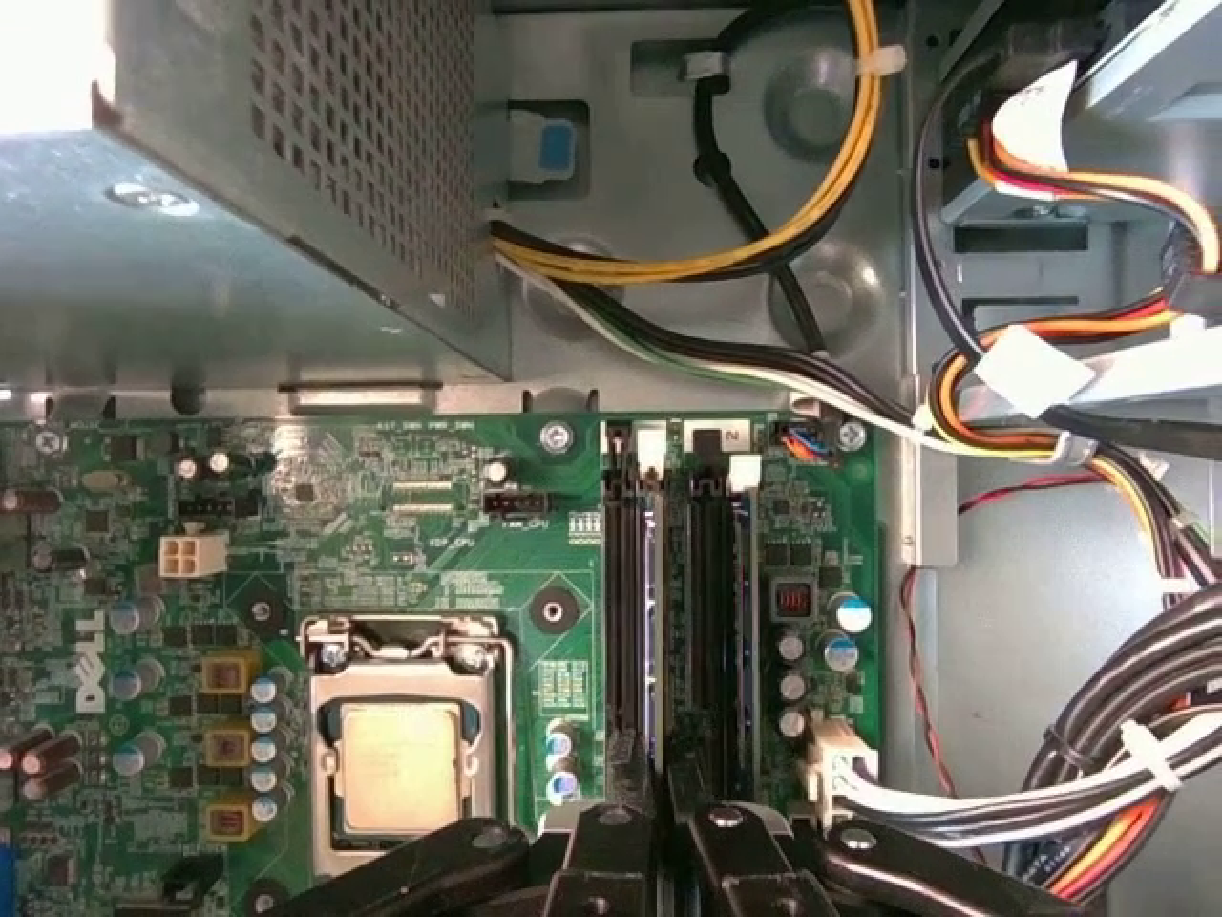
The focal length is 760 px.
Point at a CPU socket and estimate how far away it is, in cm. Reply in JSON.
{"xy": [409, 721], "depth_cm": 18.4}
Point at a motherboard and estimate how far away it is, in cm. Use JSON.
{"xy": [298, 644], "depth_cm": 19.1}
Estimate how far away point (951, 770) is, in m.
0.198
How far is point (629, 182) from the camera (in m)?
0.198
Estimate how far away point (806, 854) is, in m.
0.097
